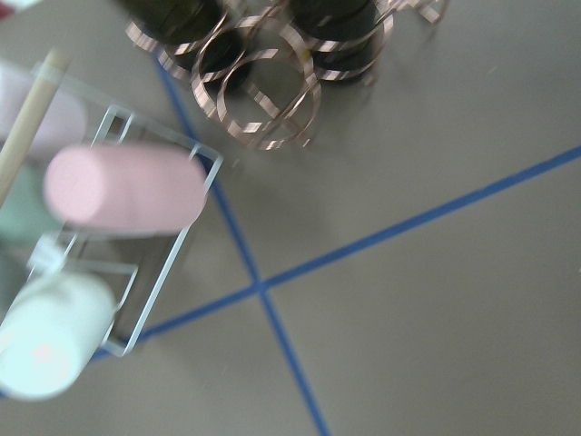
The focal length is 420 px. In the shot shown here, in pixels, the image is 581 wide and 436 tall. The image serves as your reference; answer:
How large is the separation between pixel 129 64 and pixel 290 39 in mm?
198

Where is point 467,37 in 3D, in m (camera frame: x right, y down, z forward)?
(0.168, -0.175, 0.403)

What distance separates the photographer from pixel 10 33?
1.549 feet

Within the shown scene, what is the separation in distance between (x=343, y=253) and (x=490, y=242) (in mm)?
136

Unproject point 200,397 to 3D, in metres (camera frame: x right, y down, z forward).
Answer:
(-0.091, 0.177, 0.423)

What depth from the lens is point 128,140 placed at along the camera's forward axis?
17.58 inches

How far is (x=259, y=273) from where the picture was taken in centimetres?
42.0

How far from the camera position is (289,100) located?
42.2 cm

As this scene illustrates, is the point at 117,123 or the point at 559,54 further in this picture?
the point at 117,123

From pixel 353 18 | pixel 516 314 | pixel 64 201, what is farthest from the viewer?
pixel 516 314

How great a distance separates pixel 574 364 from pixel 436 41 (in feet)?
1.06

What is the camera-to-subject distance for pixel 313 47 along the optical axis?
1.134 feet

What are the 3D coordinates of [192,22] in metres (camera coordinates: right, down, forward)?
(-0.076, -0.152, 0.323)

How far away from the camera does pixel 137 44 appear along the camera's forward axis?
447 mm

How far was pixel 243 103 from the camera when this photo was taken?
42.9cm

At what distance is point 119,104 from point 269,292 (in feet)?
0.83

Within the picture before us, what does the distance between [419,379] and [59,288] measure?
0.32 m

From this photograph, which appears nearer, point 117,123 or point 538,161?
point 538,161

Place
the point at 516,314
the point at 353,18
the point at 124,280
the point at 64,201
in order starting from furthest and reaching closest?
1. the point at 124,280
2. the point at 516,314
3. the point at 353,18
4. the point at 64,201

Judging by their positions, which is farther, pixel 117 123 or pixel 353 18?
pixel 117 123

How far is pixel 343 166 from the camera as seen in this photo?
413 millimetres

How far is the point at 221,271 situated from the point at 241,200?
0.07 m

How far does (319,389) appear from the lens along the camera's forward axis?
40.7cm
